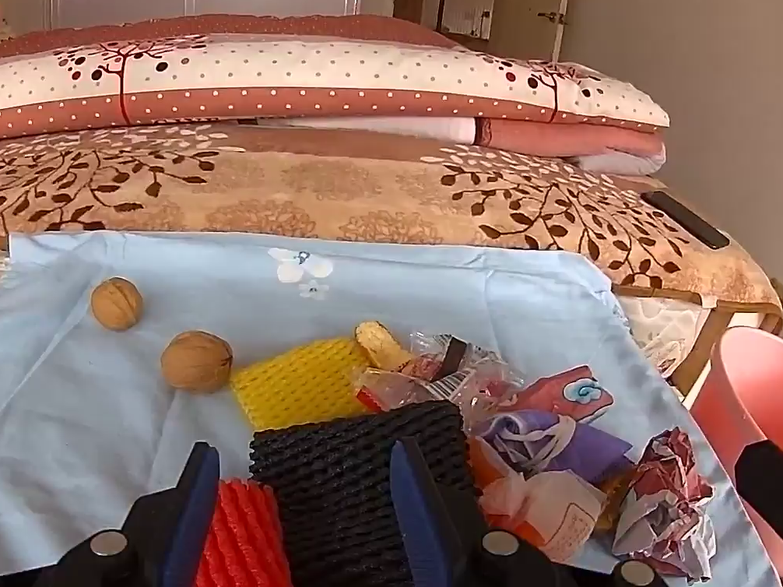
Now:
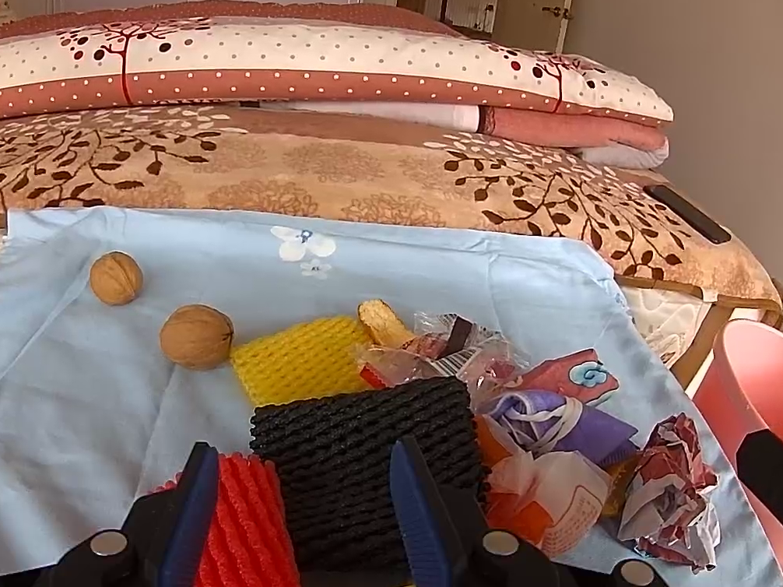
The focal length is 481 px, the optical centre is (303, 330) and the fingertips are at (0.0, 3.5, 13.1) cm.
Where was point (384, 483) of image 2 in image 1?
[380, 505]
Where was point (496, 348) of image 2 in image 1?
[491, 368]
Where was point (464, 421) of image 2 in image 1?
[457, 444]
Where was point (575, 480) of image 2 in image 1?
[568, 499]
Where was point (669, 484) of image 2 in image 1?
[662, 500]
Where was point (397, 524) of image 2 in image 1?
[395, 537]
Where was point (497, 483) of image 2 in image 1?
[489, 505]
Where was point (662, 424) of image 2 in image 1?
[656, 439]
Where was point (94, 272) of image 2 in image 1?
[95, 298]
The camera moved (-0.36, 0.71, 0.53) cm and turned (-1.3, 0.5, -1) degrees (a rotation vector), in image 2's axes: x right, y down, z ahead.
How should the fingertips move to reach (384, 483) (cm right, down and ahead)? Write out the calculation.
In image 1: (380, 505)
Lens distortion: too large to triangulate
Depth ≈ 16.6 cm
Right of the camera ≈ 2.9 cm
Down from the camera ≈ 5.6 cm
Offset = (right, down, depth) − fingertips = (2.9, 5.6, 16.6) − (0.0, 3.5, 13.1) = (2.9, 2.1, 3.5) cm
Between the fingers? no
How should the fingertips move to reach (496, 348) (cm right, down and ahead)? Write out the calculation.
In image 1: (491, 368)
Lens distortion: too large to triangulate
Depth ≈ 22.8 cm
Right of the camera ≈ 9.7 cm
Down from the camera ≈ 0.9 cm
Offset = (right, down, depth) − fingertips = (9.7, 0.9, 22.8) − (0.0, 3.5, 13.1) = (9.7, -2.6, 9.7) cm
Between the fingers? no
